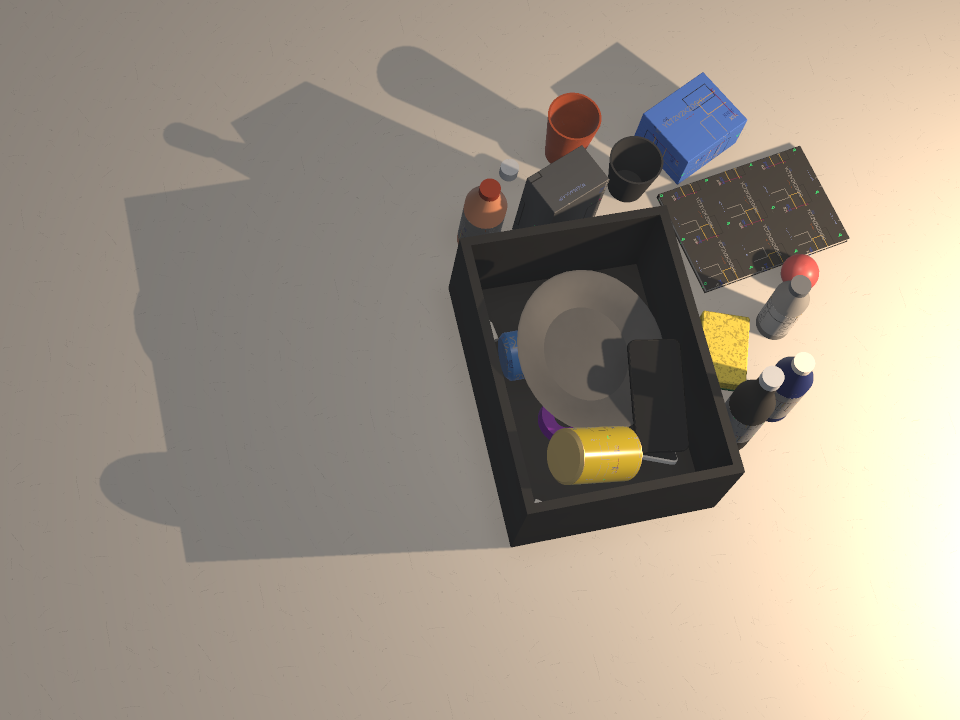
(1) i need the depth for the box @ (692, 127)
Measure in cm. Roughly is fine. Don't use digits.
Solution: two hundred forty-five centimetres
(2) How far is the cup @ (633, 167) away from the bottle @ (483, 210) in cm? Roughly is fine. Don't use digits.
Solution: thirty-one centimetres
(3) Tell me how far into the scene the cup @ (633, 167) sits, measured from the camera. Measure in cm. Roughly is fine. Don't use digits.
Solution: two hundred forty-eight centimetres
